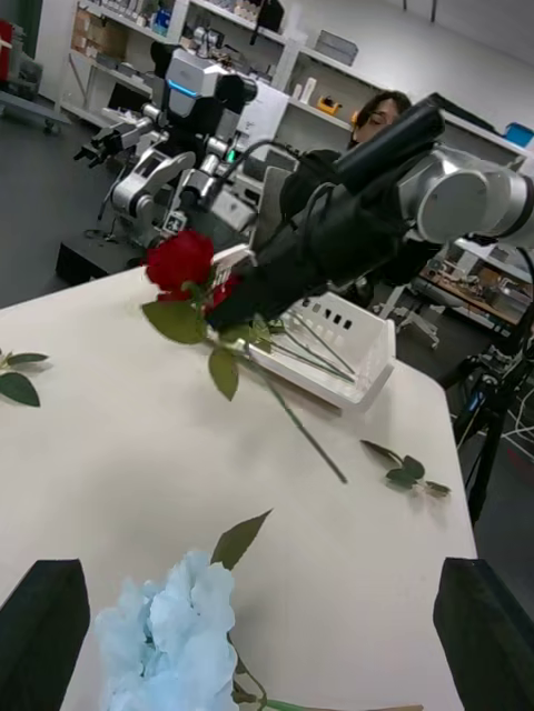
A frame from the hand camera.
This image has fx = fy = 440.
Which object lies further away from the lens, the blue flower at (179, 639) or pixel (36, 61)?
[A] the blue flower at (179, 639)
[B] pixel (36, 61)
B
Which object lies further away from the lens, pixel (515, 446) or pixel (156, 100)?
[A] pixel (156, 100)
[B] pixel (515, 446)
B
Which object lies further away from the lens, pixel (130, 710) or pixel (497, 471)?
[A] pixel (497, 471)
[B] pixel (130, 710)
A
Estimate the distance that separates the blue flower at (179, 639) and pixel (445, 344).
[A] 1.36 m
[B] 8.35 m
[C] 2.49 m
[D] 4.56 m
D
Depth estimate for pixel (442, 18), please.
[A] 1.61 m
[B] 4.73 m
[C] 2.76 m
B
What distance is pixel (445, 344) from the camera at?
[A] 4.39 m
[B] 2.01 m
A
